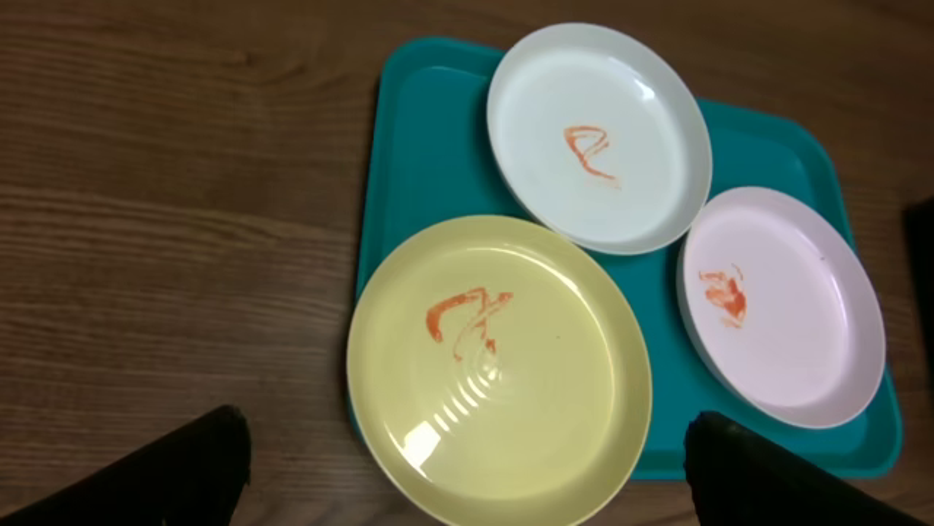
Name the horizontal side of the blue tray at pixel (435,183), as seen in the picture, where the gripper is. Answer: right
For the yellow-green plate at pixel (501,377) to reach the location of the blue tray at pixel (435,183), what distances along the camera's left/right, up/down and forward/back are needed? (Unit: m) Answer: left 0.043 m / up 0.124 m / forward 0.043 m
